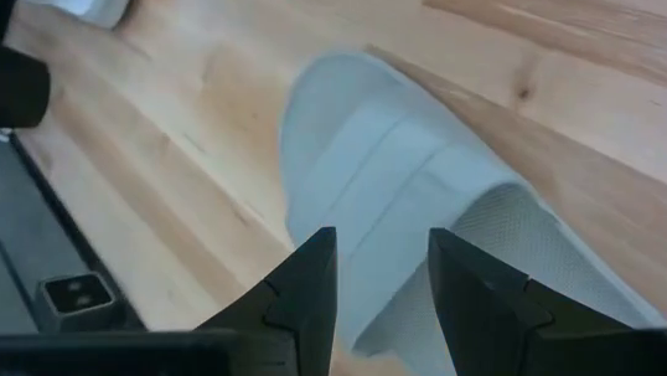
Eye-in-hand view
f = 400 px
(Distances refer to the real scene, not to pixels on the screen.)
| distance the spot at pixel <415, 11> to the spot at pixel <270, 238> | 164 mm |
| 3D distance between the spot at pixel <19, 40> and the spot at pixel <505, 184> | 631 mm |
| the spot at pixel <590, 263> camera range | 161 mm |
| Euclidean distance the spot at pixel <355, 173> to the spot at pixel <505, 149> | 76 mm |
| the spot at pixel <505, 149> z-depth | 188 mm |
